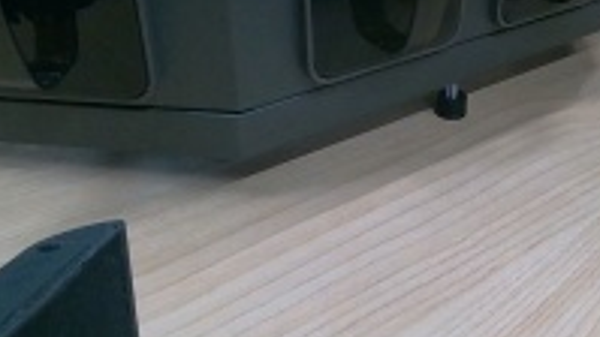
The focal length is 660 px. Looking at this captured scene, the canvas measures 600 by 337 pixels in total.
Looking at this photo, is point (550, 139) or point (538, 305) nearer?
point (538, 305)

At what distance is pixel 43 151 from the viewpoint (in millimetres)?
254

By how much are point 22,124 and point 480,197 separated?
0.522 feet

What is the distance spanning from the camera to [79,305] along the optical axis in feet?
0.260

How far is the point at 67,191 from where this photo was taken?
23.3 cm

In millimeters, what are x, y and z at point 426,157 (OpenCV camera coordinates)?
(49, -4, 250)

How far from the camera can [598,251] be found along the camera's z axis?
203 millimetres

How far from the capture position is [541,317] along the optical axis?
0.179 m

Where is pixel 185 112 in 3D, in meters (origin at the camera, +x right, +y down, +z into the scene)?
(-0.036, -0.017, 0.216)

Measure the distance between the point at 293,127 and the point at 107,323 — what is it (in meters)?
0.148

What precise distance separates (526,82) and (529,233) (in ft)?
0.391

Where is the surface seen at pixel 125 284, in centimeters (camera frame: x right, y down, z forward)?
(-2.3, 1.6, 9.1)

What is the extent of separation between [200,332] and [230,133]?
6.8 cm

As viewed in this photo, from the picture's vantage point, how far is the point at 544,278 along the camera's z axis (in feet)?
0.631

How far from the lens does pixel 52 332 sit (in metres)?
0.074

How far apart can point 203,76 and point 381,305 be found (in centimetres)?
8.8

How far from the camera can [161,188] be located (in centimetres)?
23.4

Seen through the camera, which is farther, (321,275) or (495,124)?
(495,124)

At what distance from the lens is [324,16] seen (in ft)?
0.693
